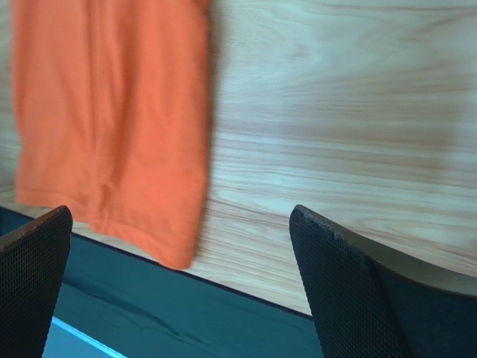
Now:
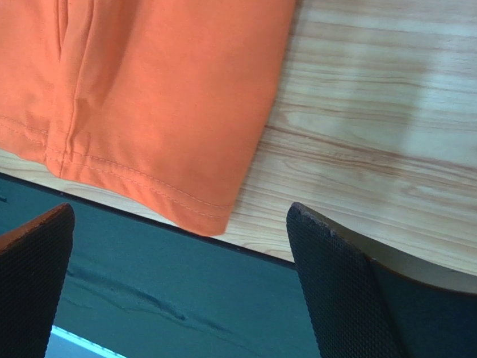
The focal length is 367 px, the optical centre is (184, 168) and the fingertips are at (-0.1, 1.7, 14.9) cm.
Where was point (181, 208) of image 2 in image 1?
[161, 251]
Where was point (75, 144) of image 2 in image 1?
[104, 211]
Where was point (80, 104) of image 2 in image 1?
[104, 187]
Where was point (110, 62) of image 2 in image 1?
[119, 163]
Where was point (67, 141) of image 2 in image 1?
[98, 209]
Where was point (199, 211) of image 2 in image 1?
[171, 253]
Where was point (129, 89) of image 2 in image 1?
[131, 178]
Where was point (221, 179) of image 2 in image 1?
[180, 232]
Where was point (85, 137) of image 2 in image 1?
[110, 207]
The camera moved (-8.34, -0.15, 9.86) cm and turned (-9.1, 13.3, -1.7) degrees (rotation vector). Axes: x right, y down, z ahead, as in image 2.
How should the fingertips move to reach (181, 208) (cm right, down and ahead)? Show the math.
In image 1: (161, 251)
Lens distortion: small
With the camera's turn undone = (161, 251) rotated by (9.1, -13.3, 1.7) degrees = (72, 191)
Parallax in x = 72 - 181 = -109 px
Pixels from centre = 72 - 184 = -112 px
Depth = (focal length · move right - pixels from centre · move ahead) / parallax = (367 · (-8.34) - (-112) · 9.86) / (-109) = (-3060.78 - (-1104.32)) / (-109) = -1956.46 / (-109) = 17.9 cm
Right of the camera = (x - centre x) · depth / focal length = (181 - 184) · 17.9 / 367 = -0.1 cm
Down from the camera = (y - centre y) · depth / focal length = (208 - 168) · 17.9 / 367 = 2.0 cm
From the fingertips = (right, down, depth) - fingertips = (-0.1, 2.0, 17.9) - (-0.1, 1.7, 14.9) = (0.0, 0.3, 3.0) cm
Between the fingers? no
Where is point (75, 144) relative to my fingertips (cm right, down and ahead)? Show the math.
In image 1: (104, 211)
Lens distortion: small
With the camera's turn undone = (104, 211) rotated by (9.1, -13.3, 1.7) degrees = (8, 149)
Parallax in x = 8 - 75 = -67 px
Pixels from centre = 8 - 184 = -176 px
Depth = (focal length · move right - pixels from centre · move ahead) / parallax = (367 · (-8.34) - (-176) · 9.86) / (-67) = (-3060.78 - (-1735.36)) / (-67) = -1325.42 / (-67) = 19.8 cm
Right of the camera = (x - centre x) · depth / focal length = (75 - 184) · 19.8 / 367 = -5.9 cm
Down from the camera = (y - centre y) · depth / focal length = (144 - 168) · 19.8 / 367 = -1.3 cm
From the fingertips = (right, down, depth) - fingertips = (-5.9, -1.3, 19.8) - (-0.1, 1.7, 14.9) = (-5.8, -3.0, 4.9) cm
Between the fingers? no
